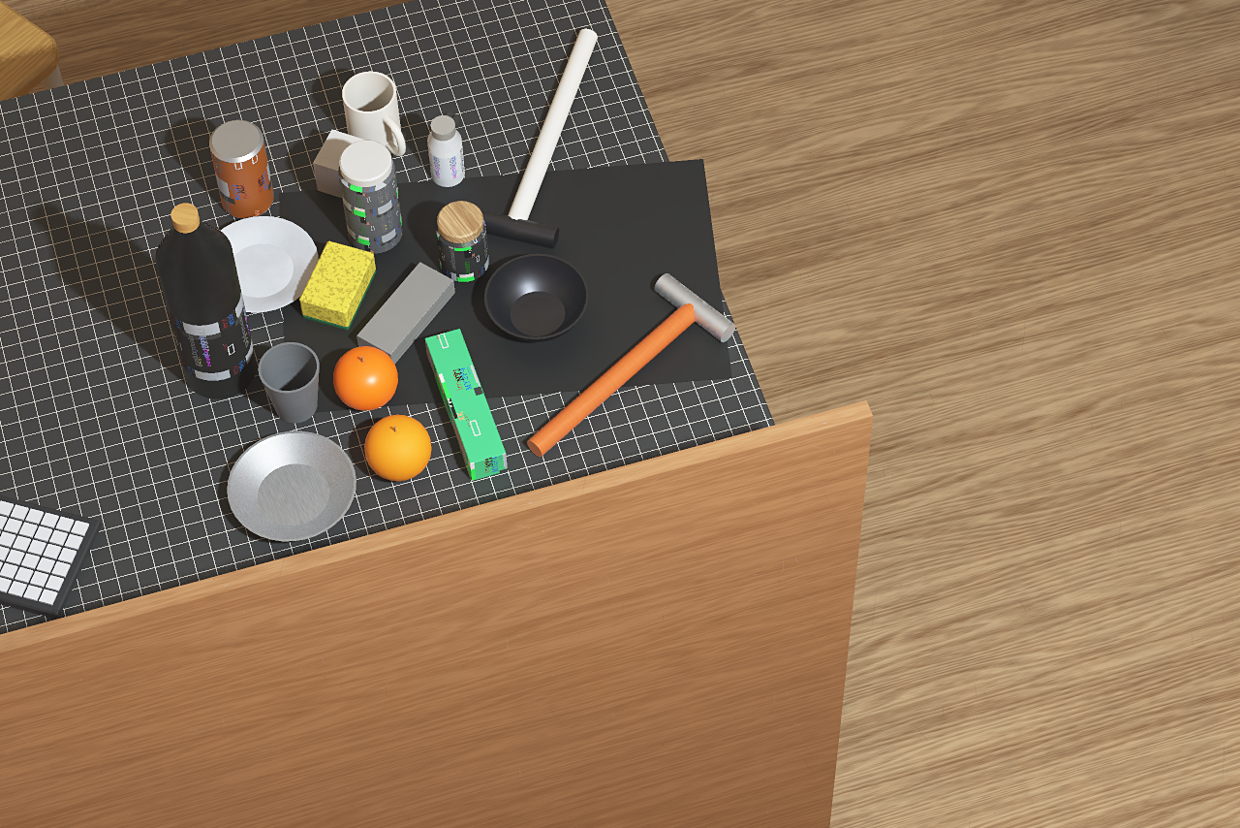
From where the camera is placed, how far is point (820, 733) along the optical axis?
3.646 m

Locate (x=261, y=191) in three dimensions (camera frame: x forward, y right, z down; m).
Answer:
(3.642, -0.443, -0.274)

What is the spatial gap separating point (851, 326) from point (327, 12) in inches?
42.36

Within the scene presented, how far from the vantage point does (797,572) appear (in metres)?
3.284

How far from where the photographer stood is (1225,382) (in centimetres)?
455.4

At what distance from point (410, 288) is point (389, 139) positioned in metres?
0.232

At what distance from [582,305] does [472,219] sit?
0.553 ft

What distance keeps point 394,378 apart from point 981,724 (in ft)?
3.917

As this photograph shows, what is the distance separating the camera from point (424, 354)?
356.2 centimetres

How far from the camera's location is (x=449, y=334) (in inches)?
139.00

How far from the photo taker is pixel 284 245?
3.645 m

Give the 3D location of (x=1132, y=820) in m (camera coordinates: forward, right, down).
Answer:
(4.157, 0.723, 0.573)

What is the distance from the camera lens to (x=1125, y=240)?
4.703m

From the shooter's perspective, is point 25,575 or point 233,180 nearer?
point 25,575

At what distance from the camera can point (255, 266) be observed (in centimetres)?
363.2

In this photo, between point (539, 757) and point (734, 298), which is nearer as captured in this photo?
point (539, 757)

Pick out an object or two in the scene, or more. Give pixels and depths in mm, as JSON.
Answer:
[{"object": "mug", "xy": [373, 111], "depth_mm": 3747}, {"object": "box", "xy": [466, 404], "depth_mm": 3475}]

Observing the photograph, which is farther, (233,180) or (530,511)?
(233,180)
